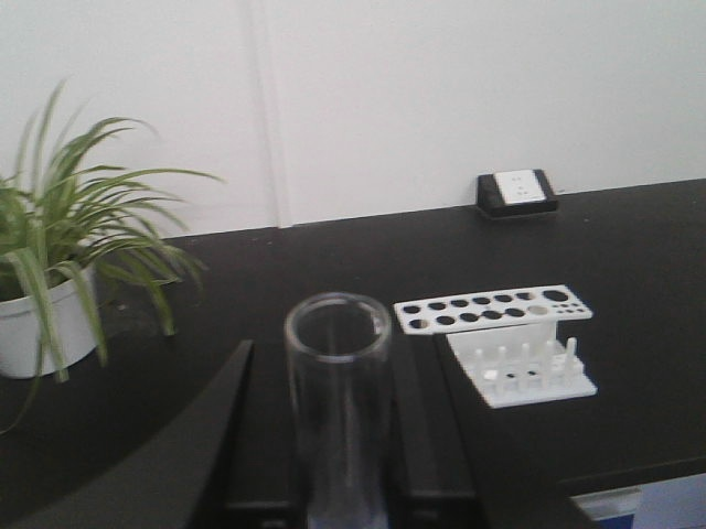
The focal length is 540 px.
- deeper of the surface at column 630, row 347 and the surface at column 609, row 73: surface at column 609, row 73
- range to the surface at column 571, row 401 (cm): 63.4
- camera-to-surface at column 204, row 147 distance (cm): 107.3
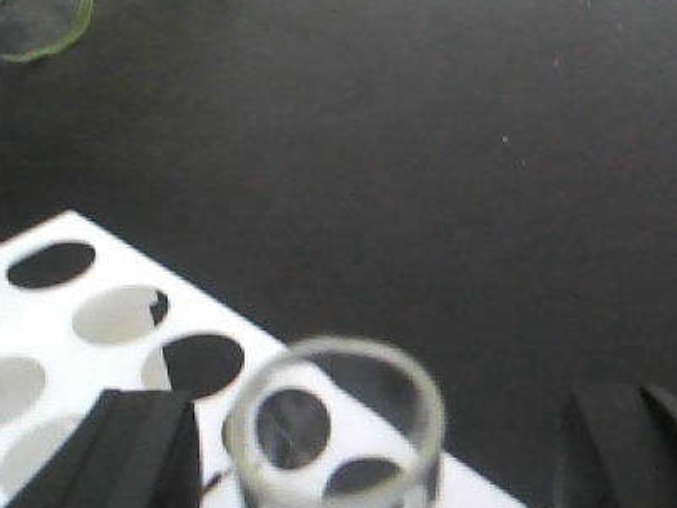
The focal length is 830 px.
- deeper of the surface at column 371, row 384 and the surface at column 627, row 461: surface at column 371, row 384
- range to the surface at column 173, row 91 (cm): 51.0
- camera-to-surface at column 587, row 134 distance (cm): 44.6
